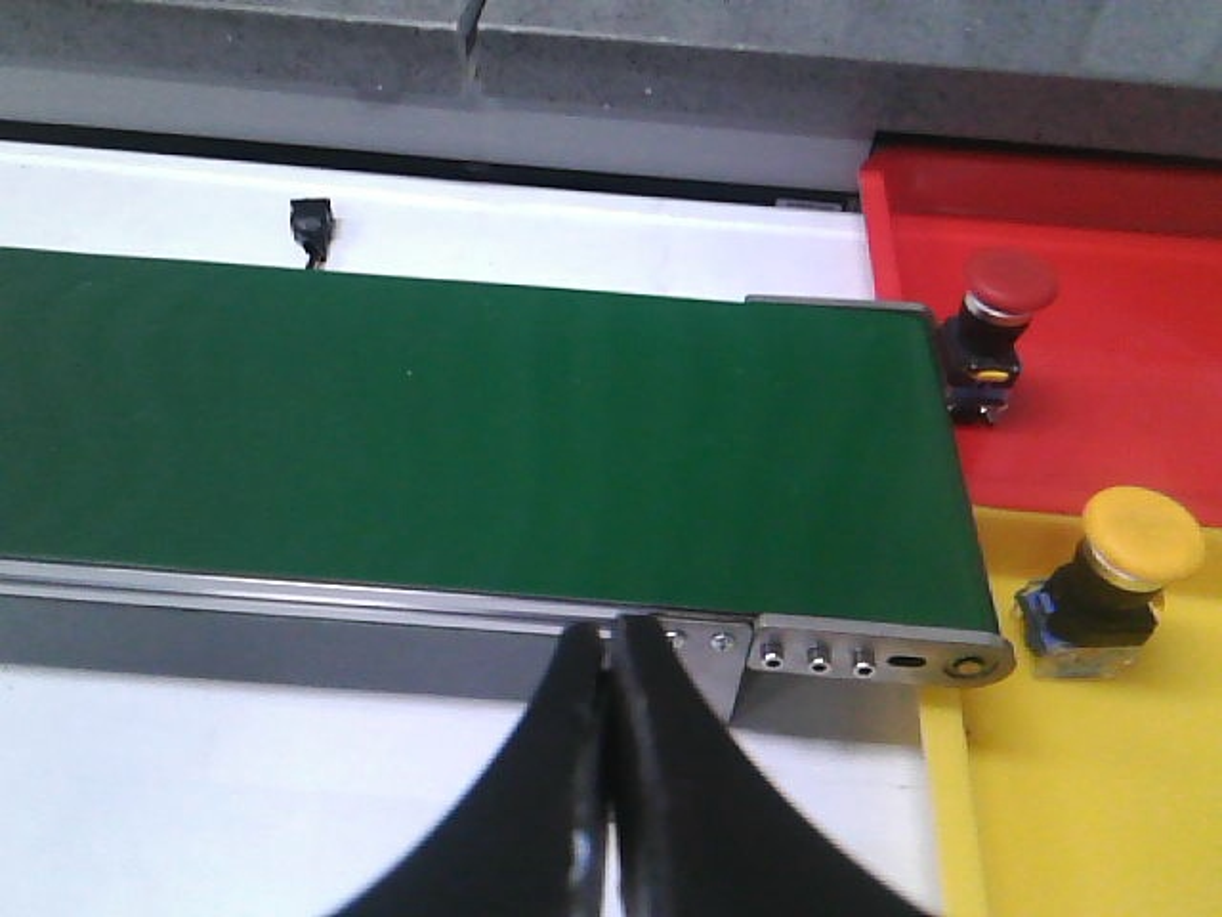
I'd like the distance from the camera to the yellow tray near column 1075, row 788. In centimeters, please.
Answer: About 32.8 cm
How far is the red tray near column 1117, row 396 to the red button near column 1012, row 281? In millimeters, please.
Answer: About 111 mm
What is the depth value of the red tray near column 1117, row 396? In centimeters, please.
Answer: About 45.6 cm
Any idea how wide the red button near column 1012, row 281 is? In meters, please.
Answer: About 0.035 m
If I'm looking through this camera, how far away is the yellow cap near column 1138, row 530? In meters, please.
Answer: About 0.310 m
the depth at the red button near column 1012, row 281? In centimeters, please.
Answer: About 39.1 cm
